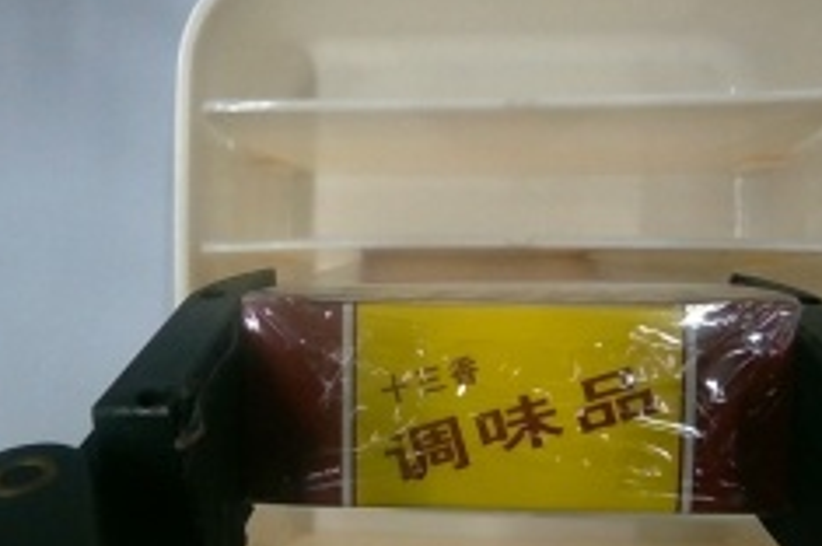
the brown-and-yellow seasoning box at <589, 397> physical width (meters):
0.024
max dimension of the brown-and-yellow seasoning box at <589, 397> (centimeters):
5.9
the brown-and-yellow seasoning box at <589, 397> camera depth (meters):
0.081
